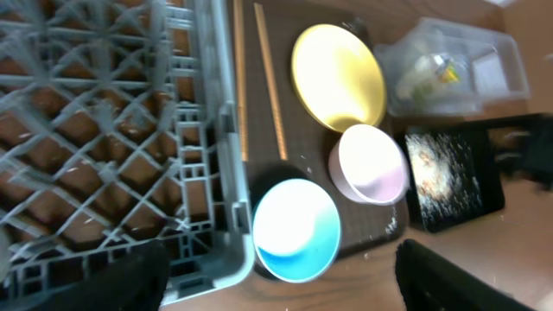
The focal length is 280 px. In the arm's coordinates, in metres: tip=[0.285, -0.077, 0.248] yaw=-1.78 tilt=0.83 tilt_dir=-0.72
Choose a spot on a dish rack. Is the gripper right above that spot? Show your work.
Dish rack: at (122, 168)
Where the gripper would land: (173, 233)
Error right in the picture ≈ -0.058 m
Error up in the picture ≈ 0.065 m
Picture right, in the arm's axes = (cos(yaw), sin(yaw)) = (cos(-1.78), sin(-1.78)) = (-0.208, -0.978)
Picture up, in the arm's axes = (-sin(yaw), cos(yaw)) = (0.978, -0.208)
Move = error right · picture right + error up · picture up = -0.058 · (-0.208, -0.978) + 0.065 · (0.978, -0.208) = (0.076, 0.043) m
New position = tip + move = (0.285, -0.077) + (0.076, 0.043) = (0.361, -0.034) m
Distance to move = √(0.076² + 0.043²) = 0.087 m
Lined up (within 0.02 m)? 0.087 ≥ 0.02, so no
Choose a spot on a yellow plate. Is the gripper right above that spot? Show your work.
Yellow plate: at (337, 74)
Where the gripper would land: (173, 233)
Error right in the picture ≈ 0.236 m
Error up in the picture ≈ 0.255 m
Picture right, in the arm's axes = (cos(yaw), sin(yaw)) = (cos(-1.78), sin(-1.78)) = (-0.208, -0.978)
Picture up, in the arm's axes = (-sin(yaw), cos(yaw)) = (0.978, -0.208)
Move = error right · picture right + error up · picture up = 0.236 · (-0.208, -0.978) + 0.255 · (0.978, -0.208) = (0.200, -0.284) m
New position = tip + move = (0.285, -0.077) + (0.200, -0.284) = (0.485, -0.361) m
Distance to move = √(0.200² + (-0.284)²) = 0.347 m
Lined up (within 0.02 m)? 0.347 ≥ 0.02, so no
